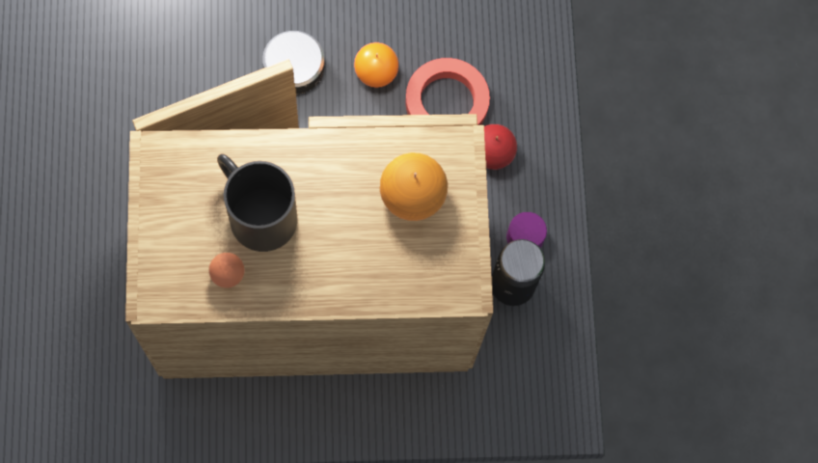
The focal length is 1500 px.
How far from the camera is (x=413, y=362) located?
1923mm

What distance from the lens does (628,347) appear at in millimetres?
2907

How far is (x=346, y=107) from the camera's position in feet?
6.866

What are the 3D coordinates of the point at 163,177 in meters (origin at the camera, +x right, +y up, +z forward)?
(-0.284, 0.063, 1.732)

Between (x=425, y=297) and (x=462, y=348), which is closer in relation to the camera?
(x=425, y=297)

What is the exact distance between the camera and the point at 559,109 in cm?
210.4

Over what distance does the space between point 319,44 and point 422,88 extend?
155 millimetres

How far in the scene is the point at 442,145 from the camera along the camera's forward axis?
1756 mm

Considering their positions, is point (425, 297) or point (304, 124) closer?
point (425, 297)

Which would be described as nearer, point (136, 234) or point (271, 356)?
point (136, 234)

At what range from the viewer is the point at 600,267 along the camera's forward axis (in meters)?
2.952

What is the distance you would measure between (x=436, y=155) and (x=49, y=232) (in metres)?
0.591

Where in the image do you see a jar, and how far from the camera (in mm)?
(517, 272), 1904 mm

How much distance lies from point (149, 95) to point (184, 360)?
42.1 cm

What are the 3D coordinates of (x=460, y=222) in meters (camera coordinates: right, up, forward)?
(0.060, 0.011, 1.729)

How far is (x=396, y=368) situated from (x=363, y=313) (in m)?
0.283

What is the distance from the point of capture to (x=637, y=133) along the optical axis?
9.968 ft

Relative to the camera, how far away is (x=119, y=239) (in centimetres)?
202.4
